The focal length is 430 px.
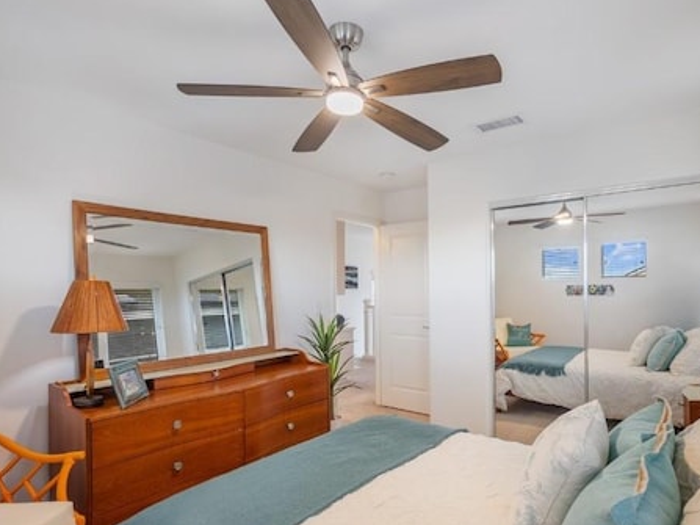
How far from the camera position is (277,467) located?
1788mm

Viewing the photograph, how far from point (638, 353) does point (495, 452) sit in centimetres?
177

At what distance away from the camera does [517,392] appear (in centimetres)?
344

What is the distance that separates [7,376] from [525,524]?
105 inches

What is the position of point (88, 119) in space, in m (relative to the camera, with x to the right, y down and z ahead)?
(-1.56, -0.85, 2.89)

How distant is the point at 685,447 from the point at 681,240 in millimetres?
2132

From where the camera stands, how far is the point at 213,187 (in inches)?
138

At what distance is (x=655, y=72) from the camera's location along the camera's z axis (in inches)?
89.9

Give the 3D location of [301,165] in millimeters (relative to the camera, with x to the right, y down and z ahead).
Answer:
(-409, -863, 4061)

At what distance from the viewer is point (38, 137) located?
2.70 m

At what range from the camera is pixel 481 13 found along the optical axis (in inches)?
73.6

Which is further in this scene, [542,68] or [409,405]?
[409,405]

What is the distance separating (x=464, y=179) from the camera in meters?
3.74

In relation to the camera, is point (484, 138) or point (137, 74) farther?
point (484, 138)

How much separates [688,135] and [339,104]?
242 cm

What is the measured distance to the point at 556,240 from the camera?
129 inches

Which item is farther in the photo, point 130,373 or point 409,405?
point 409,405

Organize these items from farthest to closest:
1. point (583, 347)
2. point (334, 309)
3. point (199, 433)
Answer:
1. point (334, 309)
2. point (583, 347)
3. point (199, 433)

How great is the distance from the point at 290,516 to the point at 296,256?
9.13 ft

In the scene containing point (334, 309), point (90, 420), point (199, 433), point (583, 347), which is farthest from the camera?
point (334, 309)

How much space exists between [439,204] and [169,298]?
7.56 ft

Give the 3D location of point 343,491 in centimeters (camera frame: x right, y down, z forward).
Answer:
(-2, 85, 156)

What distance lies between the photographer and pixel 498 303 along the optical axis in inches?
138
